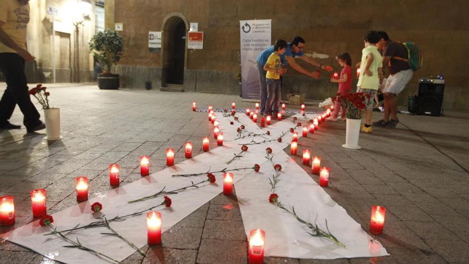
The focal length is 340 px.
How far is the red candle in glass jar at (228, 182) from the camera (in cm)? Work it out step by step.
Opposite edges: (228, 172), (227, 195)
True size ≈ 18.4 cm
Size in pixels = √((228 - 227)² + (195 - 172)²) = 23 px
Distance = focal length × true size / size in pixels = 340 × 18.4 / 23 = 272.0 cm
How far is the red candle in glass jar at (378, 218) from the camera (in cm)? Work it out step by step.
Opposite edges: (379, 205), (376, 235)
True size ≈ 19.0 cm
Size in pixels = √((379 - 376)² + (235 - 205)²) = 30 px
Distance = focal length × true size / size in pixels = 340 × 19.0 / 30 = 215.3 cm
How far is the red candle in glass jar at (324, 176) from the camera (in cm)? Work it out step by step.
Opposite edges: (324, 167), (323, 187)
True size ≈ 18.3 cm
Size in pixels = √((324 - 323)² + (187 - 167)²) = 20 px
Distance = focal length × true size / size in pixels = 340 × 18.3 / 20 = 311.1 cm
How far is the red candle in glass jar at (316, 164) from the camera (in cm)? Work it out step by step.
Opposite edges: (316, 156), (315, 174)
True size ≈ 18.6 cm
Size in pixels = √((316 - 315)² + (174 - 156)²) = 18 px
Distance = focal length × true size / size in pixels = 340 × 18.6 / 18 = 351.3 cm
